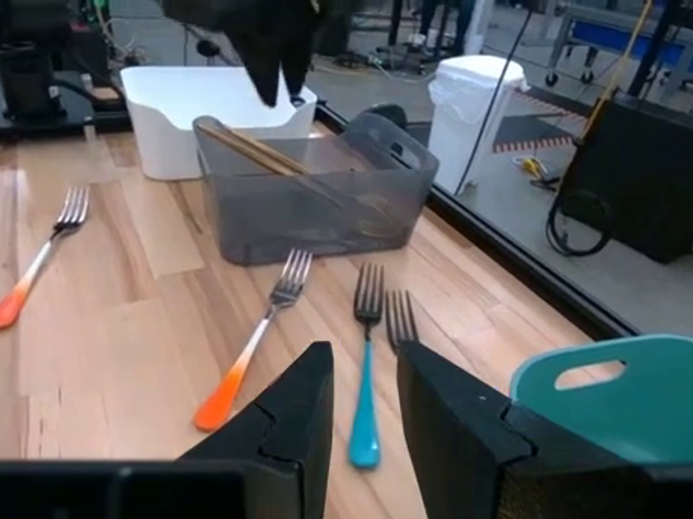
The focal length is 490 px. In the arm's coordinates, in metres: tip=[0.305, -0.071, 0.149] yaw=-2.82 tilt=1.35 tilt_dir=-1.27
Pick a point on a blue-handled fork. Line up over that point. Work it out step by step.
Blue-handled fork: at (364, 376)
Going straight down, the gripper lands: below the image
Gap right in the image ≈ 0.030 m
Gap up in the image ≈ 0.149 m
Image right, in the arm's axes = (cos(yaw), sin(yaw)) = (cos(-2.82), sin(-2.82)) = (-0.949, -0.316)
Image up, in the arm's axes = (-sin(yaw), cos(yaw)) = (0.316, -0.949)
Move = gap right × image right + gap up × image up = 0.030 × (-0.949, -0.316) + 0.149 × (0.316, -0.949) = (0.019, -0.151) m
Target = tip + move = (0.305, -0.071) + (0.019, -0.151) = (0.324, -0.222) m
Length of the move = √(0.019² + (-0.151)²) = 0.152 m
Already lined up (within 0.02 m)? 0.152 ≥ 0.02, so no
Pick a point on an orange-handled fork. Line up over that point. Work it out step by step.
Orange-handled fork: at (252, 350)
Going straight down, the gripper lands: below the image
Gap right in the image ≈ -0.045 m
Gap up in the image ≈ 0.165 m
Image right, in the arm's axes = (cos(yaw), sin(yaw)) = (cos(-2.82), sin(-2.82)) = (-0.949, -0.316)
Image up, in the arm's axes = (-sin(yaw), cos(yaw)) = (0.316, -0.949)
Move = gap right × image right + gap up × image up = -0.045 × (-0.949, -0.316) + 0.165 × (0.316, -0.949) = (0.095, -0.142) m
Target = tip + move = (0.305, -0.071) + (0.095, -0.142) = (0.400, -0.213) m
Length of the move = √(0.095² + (-0.142)²) = 0.171 m
Already lined up (within 0.02 m)? 0.171 ≥ 0.02, so no
